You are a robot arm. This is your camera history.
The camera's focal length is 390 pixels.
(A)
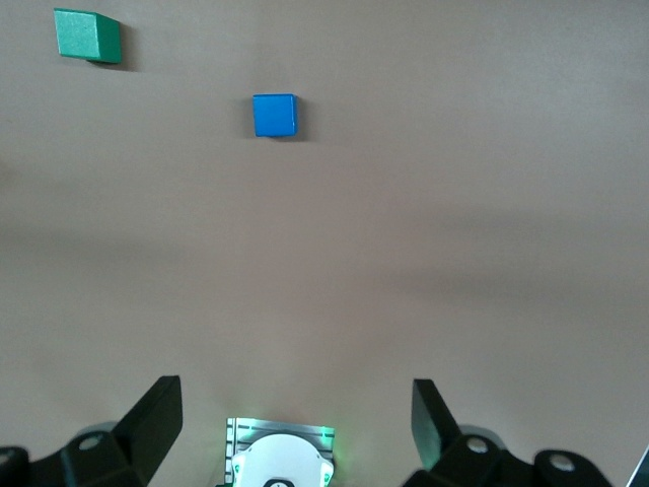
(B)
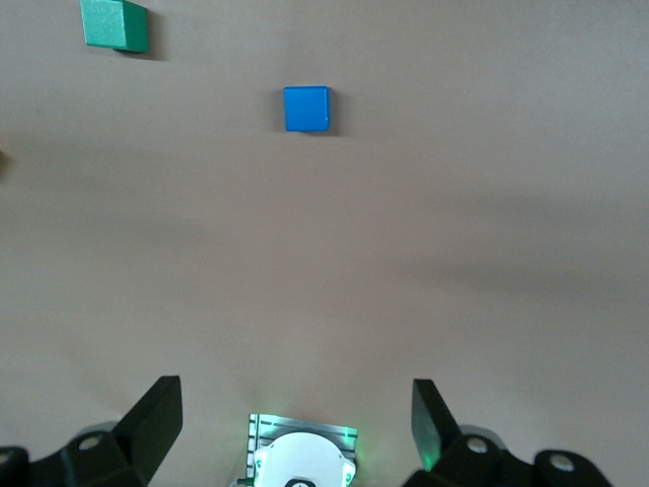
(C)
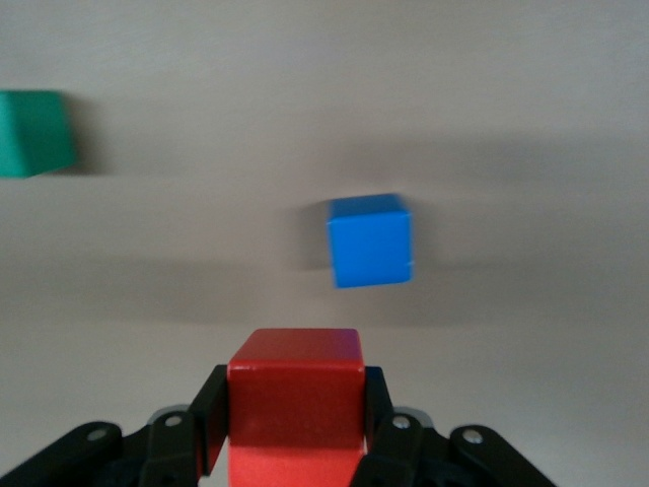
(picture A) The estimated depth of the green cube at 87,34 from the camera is 454 mm.
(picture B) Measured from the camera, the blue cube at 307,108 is 455 mm away.
